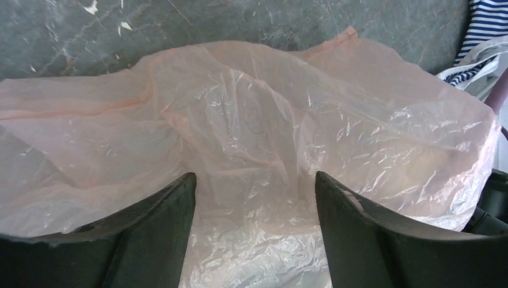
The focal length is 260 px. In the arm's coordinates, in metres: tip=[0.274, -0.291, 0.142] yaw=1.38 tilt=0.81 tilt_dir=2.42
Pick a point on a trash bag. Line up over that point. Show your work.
Trash bag: at (251, 108)
Where the gripper would land: (239, 168)
Gap right in the image ~ 0.018 m
Gap up in the image ~ 0.037 m
Image right, in the arm's axes = (cos(yaw), sin(yaw)) = (cos(1.38), sin(1.38)) = (0.190, 0.982)
Image up, in the arm's axes = (-sin(yaw), cos(yaw)) = (-0.982, 0.190)
Move = gap right * image right + gap up * image up = 0.018 * (0.190, 0.982) + 0.037 * (-0.982, 0.190) = (-0.033, 0.025) m
Goal = tip + move = (0.274, -0.291) + (-0.033, 0.025) = (0.241, -0.266) m
Distance to move = sqrt((-0.033)**2 + 0.025**2) = 0.041 m
Already lined up (within 0.02 m)? 0.041 >= 0.02, so no
